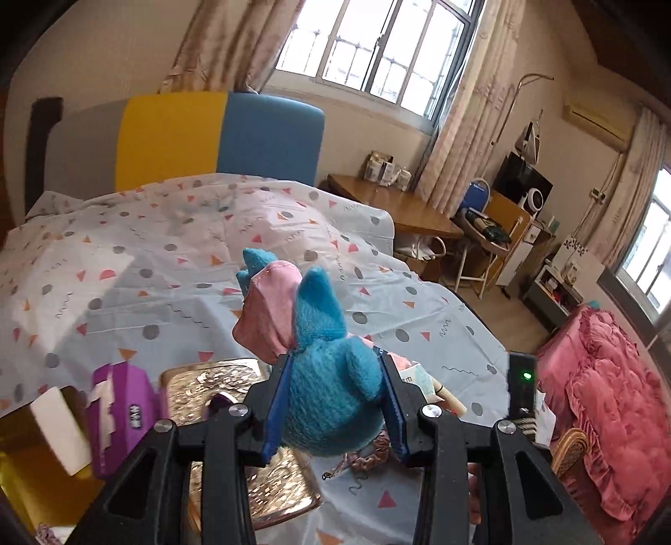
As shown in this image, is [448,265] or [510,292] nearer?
[448,265]

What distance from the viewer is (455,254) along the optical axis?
173.2 cm

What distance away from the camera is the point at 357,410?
0.093 metres

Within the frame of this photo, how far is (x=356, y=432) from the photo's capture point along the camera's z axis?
9.3 cm

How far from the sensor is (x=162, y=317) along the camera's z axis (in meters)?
0.360

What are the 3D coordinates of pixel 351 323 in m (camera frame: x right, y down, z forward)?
(0.034, 0.058, 0.485)

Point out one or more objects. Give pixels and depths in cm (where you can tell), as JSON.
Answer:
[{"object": "purple pack", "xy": [122, 411]}, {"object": "patterned tablecloth", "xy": [168, 273], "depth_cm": 45.4}, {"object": "pink hat", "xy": [270, 307], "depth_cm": 13.2}, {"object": "gold glittery box", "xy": [210, 386], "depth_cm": 21.5}]

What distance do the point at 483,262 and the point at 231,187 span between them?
1.866 meters

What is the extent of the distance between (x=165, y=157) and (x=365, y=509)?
101.1cm

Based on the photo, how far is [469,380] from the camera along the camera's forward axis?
0.450 m

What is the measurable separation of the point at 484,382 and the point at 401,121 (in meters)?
1.385

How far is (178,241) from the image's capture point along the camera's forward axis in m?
0.544

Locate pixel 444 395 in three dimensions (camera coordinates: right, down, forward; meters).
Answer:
(0.176, 0.162, 0.358)

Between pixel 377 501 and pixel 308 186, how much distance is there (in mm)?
791

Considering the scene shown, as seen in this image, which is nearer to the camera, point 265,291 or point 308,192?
point 265,291

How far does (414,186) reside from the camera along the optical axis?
1.429 meters

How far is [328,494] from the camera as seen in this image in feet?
0.792

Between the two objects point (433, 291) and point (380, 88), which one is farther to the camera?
point (380, 88)
